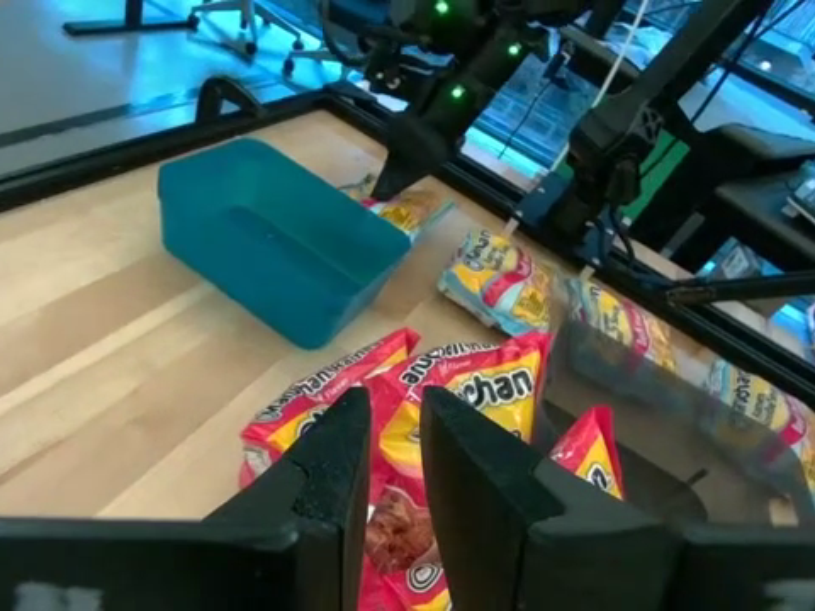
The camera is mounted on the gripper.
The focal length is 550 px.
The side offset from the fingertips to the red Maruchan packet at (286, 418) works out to 3.6 centimetres to the left.
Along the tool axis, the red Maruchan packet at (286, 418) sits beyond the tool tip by 12.7 centimetres.
